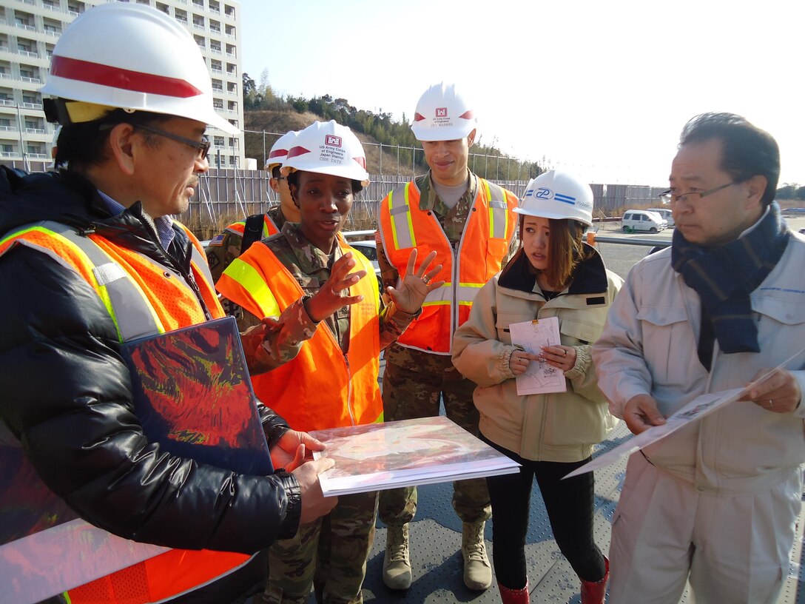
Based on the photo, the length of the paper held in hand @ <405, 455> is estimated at 0.38m.
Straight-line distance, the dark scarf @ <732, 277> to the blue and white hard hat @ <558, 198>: 0.57m.
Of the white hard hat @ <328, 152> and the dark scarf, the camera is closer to the dark scarf.
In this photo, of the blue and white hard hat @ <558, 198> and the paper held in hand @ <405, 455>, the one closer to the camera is the paper held in hand.
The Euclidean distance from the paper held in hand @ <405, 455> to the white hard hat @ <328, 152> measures 0.90m.
